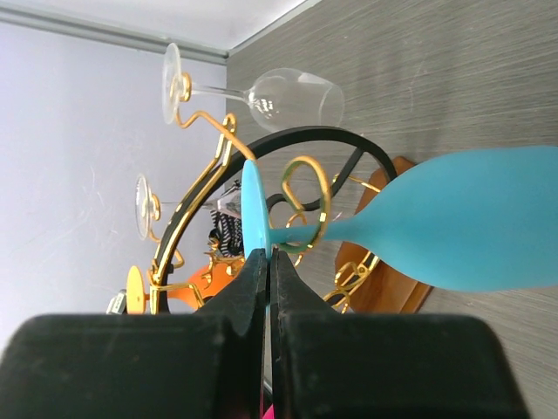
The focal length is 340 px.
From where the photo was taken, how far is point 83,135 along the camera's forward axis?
747 millimetres

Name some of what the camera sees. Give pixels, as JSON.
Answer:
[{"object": "rack", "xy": [324, 190]}]

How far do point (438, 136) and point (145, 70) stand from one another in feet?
2.25

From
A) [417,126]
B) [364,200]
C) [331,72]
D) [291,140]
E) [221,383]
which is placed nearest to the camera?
[221,383]

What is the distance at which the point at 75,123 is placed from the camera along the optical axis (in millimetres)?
736

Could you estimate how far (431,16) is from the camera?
372mm

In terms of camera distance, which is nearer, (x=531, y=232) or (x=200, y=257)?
(x=531, y=232)

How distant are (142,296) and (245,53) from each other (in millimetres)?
580

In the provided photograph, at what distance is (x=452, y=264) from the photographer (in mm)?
147

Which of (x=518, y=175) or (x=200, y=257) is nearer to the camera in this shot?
(x=518, y=175)

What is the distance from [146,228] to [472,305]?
34.4 centimetres

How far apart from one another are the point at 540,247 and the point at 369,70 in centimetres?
36.5

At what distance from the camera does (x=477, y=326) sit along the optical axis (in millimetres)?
34

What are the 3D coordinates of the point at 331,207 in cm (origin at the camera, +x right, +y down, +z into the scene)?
(8.7, -0.9, 52.3)

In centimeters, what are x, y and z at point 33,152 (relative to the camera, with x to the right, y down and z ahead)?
(-50.2, -12.7, 70.6)

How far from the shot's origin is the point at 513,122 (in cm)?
30.8

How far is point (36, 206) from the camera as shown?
0.72 m

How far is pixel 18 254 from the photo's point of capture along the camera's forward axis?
0.72 m
